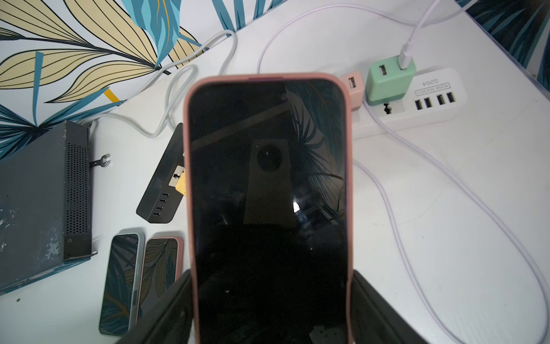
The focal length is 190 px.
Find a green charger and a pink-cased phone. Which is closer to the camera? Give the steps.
Green charger: pixel (388, 79), depth ≈ 20.1 cm
Pink-cased phone: pixel (253, 78), depth ≈ 8.1 cm
Depths: 8.1 < 20.1
Closer to the camera: pink-cased phone
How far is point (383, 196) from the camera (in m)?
0.241
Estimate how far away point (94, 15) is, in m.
0.339
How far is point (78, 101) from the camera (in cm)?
45.7
